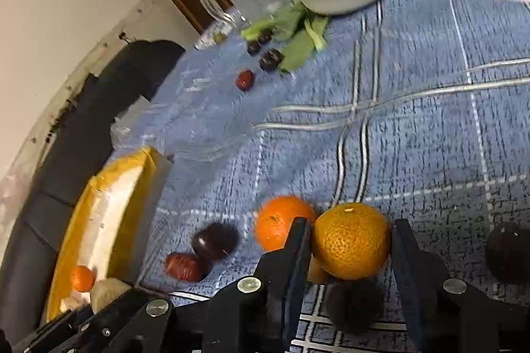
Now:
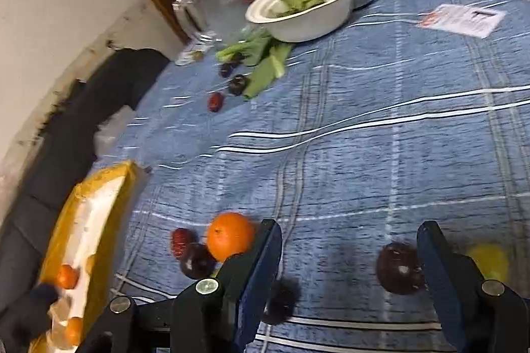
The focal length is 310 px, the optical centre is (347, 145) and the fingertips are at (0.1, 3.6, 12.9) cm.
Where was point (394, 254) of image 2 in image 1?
[515, 236]
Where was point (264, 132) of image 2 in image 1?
[311, 105]
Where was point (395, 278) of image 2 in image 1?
[517, 265]
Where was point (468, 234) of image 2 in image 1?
out of view
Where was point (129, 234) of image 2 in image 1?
[152, 229]
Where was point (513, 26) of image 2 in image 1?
out of view
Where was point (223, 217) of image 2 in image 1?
[274, 202]
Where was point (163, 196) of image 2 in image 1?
[188, 185]
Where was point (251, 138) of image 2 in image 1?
[296, 112]
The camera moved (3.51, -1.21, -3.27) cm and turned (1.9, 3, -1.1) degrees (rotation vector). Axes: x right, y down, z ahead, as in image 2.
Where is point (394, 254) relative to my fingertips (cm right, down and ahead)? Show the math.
Match in image 1: (515, 236)
Lens distortion: too large to triangulate
Estimated depth ~ 14.0 cm
Right of the camera ~ 2.3 cm
Down from the camera ~ 5.2 cm
From the fingertips = (right, down, depth) - fingertips = (2.3, 5.2, 14.0) - (0.1, 3.6, 12.9) = (2.2, 1.6, 1.1) cm
Would closing now pinch that exact spot? maybe
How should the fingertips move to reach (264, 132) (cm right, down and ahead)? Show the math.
Match in image 1: (311, 105)
Lens distortion: too large to triangulate
Estimated depth ~ 27.5 cm
Right of the camera ~ -7.6 cm
Down from the camera ~ -1.3 cm
From the fingertips = (right, down, depth) - fingertips = (-7.6, -1.3, 27.5) - (0.1, 3.6, 12.9) = (-7.7, -4.9, 14.6) cm
Would closing now pinch that exact spot? no
